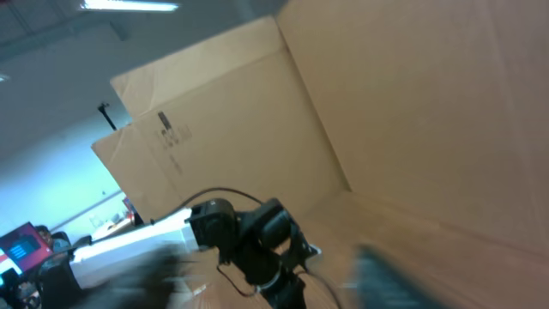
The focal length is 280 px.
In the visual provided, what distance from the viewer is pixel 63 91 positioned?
3140 millimetres

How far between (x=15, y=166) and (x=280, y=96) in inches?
132.64

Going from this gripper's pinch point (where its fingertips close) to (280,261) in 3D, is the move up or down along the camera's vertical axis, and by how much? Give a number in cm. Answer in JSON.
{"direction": "down", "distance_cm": 14.3}

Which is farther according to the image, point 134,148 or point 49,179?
point 49,179

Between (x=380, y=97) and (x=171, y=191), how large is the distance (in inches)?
30.41

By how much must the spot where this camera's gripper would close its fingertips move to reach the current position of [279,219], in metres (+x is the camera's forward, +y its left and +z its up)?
(0.349, -0.011, -0.071)

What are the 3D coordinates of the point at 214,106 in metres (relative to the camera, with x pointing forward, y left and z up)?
(1.081, 0.223, 0.179)

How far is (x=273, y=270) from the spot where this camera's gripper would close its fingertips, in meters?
0.388

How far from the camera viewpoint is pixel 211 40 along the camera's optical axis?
1.080m

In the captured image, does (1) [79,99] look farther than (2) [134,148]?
Yes

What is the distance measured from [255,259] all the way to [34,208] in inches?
146.39

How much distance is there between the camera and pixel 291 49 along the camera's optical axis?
1001mm

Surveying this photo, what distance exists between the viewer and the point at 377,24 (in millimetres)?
629

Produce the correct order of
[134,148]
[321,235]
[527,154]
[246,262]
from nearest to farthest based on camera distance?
[246,262] → [527,154] → [134,148] → [321,235]

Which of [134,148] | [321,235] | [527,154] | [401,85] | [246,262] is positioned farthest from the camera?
[321,235]

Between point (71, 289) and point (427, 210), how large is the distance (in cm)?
80.9

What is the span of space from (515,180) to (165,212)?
99.3 centimetres

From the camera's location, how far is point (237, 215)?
0.468m

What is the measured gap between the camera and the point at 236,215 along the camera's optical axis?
46.4 centimetres

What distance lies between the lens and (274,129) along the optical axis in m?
1.165

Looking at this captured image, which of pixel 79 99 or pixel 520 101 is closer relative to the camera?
pixel 520 101

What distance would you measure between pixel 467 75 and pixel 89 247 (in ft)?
2.296

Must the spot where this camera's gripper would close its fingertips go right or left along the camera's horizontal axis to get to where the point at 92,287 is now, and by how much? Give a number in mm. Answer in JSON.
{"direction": "left", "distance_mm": 263}

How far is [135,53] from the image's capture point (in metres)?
3.395

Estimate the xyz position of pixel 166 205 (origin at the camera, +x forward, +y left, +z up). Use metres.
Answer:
(1.014, 0.385, -0.191)

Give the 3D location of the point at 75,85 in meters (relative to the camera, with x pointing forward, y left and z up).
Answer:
(3.182, 2.275, 0.781)

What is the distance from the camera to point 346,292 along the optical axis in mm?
736
